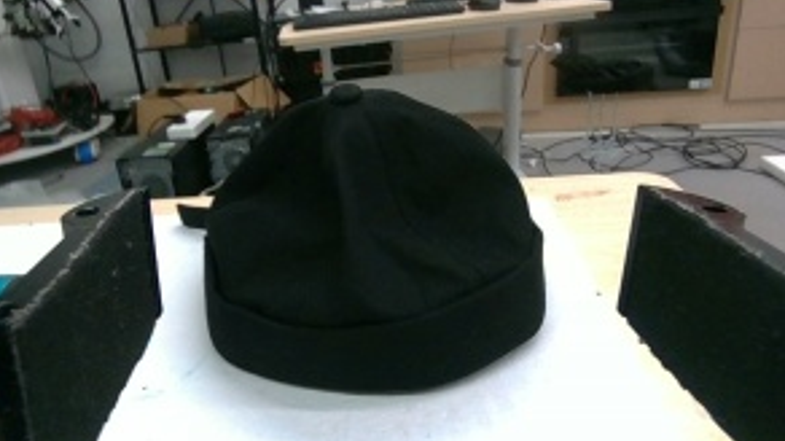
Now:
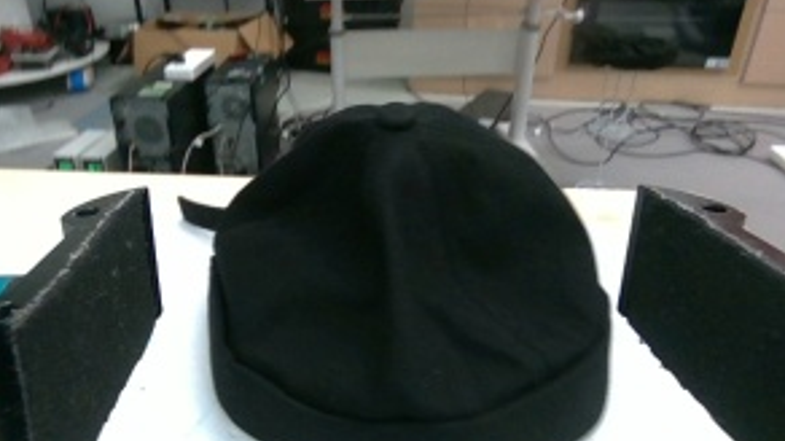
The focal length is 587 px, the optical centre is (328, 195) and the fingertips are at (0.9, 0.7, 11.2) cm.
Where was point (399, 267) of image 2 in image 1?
[353, 210]
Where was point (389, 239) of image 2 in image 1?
[344, 189]
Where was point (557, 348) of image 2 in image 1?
[491, 266]
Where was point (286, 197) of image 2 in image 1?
[263, 178]
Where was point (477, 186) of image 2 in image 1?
[416, 143]
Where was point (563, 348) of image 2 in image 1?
[496, 265]
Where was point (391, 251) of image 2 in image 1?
[346, 198]
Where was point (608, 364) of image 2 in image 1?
[544, 290]
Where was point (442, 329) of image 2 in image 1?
[392, 255]
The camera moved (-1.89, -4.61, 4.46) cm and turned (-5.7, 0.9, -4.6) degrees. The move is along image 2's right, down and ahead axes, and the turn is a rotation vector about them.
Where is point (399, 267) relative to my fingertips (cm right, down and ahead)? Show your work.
Same point in image 1: (353, 210)
Lens distortion: small
Corrected for the turn = (353, 210) rotated by (5.7, -0.9, 4.6) degrees = (345, 153)
Parallax in y = 153 − 267 = -114 px
Pixels from centre = 153 − 195 = -42 px
Depth = (focal length × move down − pixels from centre × move ahead) ÷ parallax = (587 × (-4.61) − (-42) × 4.46) ÷ (-114) = (-2706.07 − (-187.32)) ÷ (-114) = -2518.75 ÷ (-114) = 22.1 cm
Right of the camera = (x − centre x) × depth ÷ focal length = (399 − 328) × 22.1 ÷ 587 = 2.7 cm
Down from the camera = (y − centre y) × depth ÷ focal length = (267 − 195) × 22.1 ÷ 587 = 2.7 cm
Offset = (right, down, depth) − fingertips = (2.7, 2.7, 22.1) − (0.9, 0.7, 11.2) = (1.8, 2.0, 10.9) cm
Would the fingertips close on that exact spot? no
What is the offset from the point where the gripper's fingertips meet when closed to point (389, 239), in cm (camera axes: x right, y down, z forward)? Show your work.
Same point in image 1: (344, 189)
Lens distortion: small
Corrected for the turn = (344, 189) rotated by (5.7, -0.9, 4.6) degrees = (338, 131)
Parallax in y = 131 − 239 = -108 px
Pixels from centre = 131 − 195 = -64 px
Depth = (focal length × move down − pixels from centre × move ahead) ÷ parallax = (587 × (-4.61) − (-64) × 4.46) ÷ (-108) = (-2706.07 − (-285.44)) ÷ (-108) = -2420.63 ÷ (-108) = 22.4 cm
Right of the camera = (x − centre x) × depth ÷ focal length = (389 − 328) × 22.4 ÷ 587 = 2.3 cm
Down from the camera = (y − centre y) × depth ÷ focal length = (239 − 195) × 22.4 ÷ 587 = 1.7 cm
Offset = (right, down, depth) − fingertips = (2.3, 1.7, 22.4) − (0.9, 0.7, 11.2) = (1.4, 1.0, 11.2) cm
Would the fingertips close on that exact spot? no
